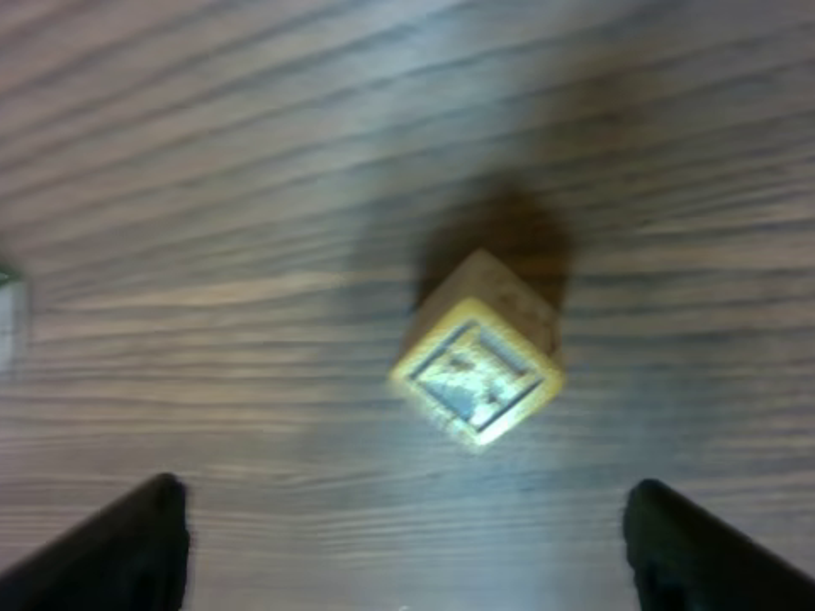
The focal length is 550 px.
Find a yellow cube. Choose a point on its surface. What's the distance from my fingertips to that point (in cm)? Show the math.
Where the fingertips would meet: pixel (420, 505), depth ≈ 9.5 cm
Yellow cube: pixel (477, 372), depth ≈ 12.3 cm
Ahead = object depth - fingertip depth = 12.3 - 9.5 = 2.8 cm
Right of the fingertips ≈ 1.3 cm
Down from the fingertips ≈ -1.9 cm
Total distance = √(ahead² + right² + down²) = √(2.8² + 1.3² + (-1.9)²) = 3.6 cm
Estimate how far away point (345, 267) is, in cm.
15.2
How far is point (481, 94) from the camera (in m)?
0.127
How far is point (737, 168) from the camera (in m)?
0.125
